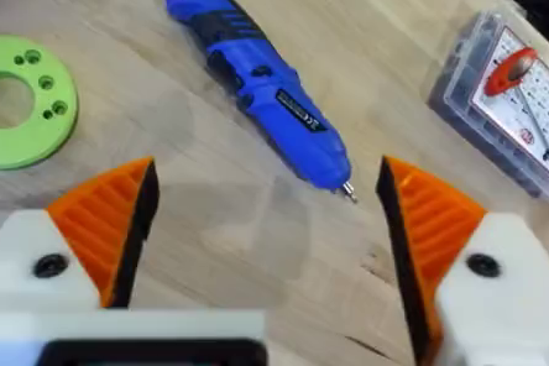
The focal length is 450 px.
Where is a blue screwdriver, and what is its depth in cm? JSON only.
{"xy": [246, 63], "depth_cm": 34.9}
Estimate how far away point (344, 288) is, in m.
0.40
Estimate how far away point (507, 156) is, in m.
0.46
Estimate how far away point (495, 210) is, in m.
0.48
